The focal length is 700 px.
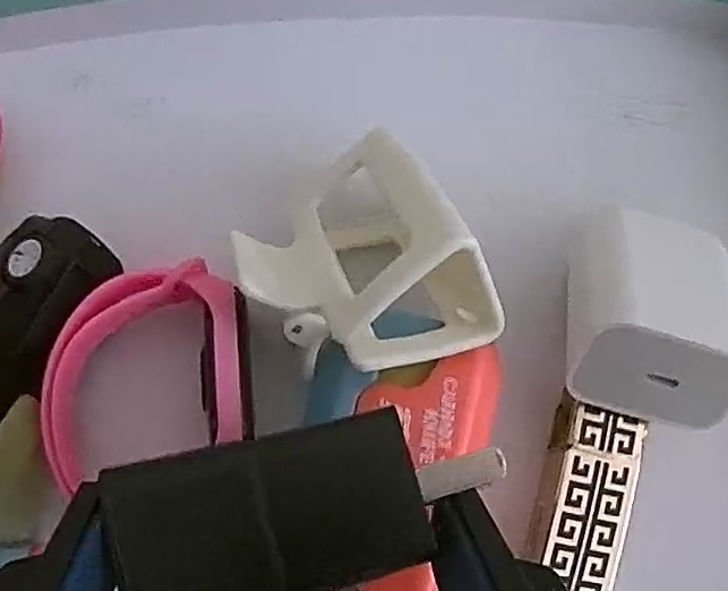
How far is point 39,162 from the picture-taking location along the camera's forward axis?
0.191 m

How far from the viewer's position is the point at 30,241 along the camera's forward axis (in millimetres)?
148

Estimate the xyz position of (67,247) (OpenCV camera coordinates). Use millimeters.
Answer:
(-69, -12, 153)

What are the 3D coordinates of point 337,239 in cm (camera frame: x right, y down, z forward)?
(-0.6, -1.3, 15.9)

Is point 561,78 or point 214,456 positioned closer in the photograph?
point 214,456

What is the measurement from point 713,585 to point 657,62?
160 mm

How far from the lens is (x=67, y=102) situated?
0.647 feet

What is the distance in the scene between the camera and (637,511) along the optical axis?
167mm

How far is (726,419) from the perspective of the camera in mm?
175

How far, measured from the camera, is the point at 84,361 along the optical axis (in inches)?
6.25

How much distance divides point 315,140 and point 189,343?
0.221ft

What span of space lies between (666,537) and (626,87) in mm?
134

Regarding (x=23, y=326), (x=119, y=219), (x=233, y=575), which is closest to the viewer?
(x=233, y=575)

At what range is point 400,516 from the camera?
0.105 meters

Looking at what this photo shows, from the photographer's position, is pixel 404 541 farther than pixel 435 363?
No

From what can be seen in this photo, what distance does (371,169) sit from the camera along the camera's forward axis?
0.518 feet

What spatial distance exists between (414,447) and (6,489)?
3.63 inches

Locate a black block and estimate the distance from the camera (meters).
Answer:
[268, 534], 0.101 meters
